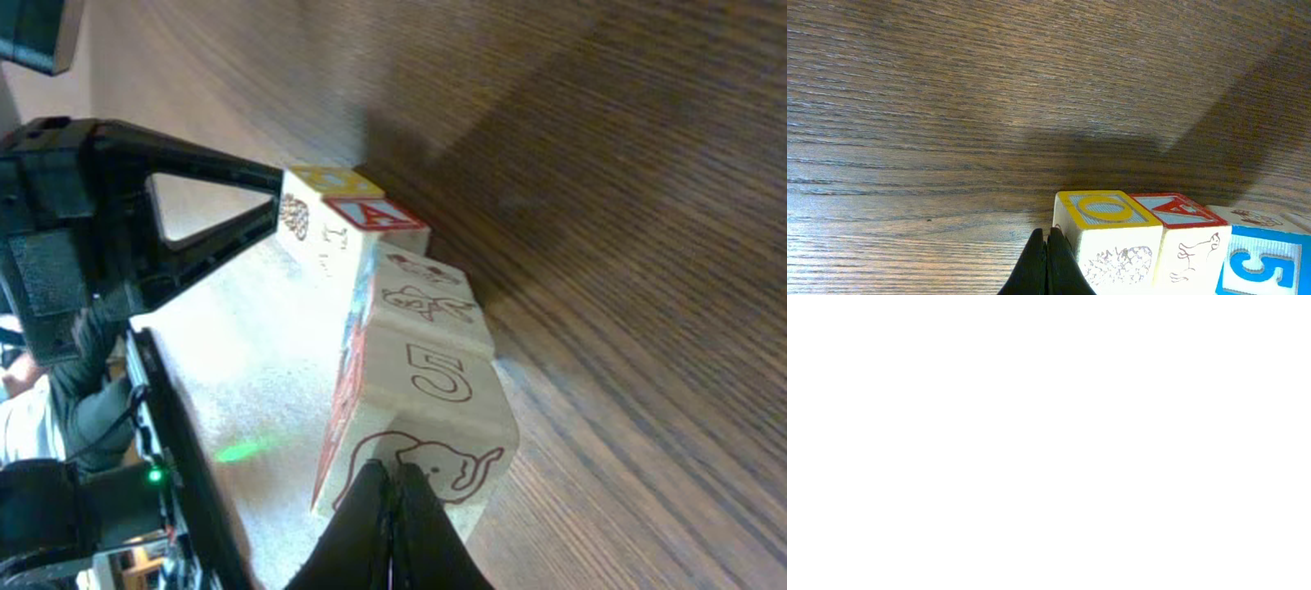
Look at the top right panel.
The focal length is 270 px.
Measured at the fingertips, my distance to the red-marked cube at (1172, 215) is 4.7 cm.
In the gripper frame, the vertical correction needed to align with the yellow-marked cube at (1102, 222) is 1.3 cm up.
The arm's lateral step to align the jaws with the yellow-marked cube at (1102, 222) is 1.8 cm right.
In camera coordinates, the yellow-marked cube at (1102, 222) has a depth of 8.6 cm.
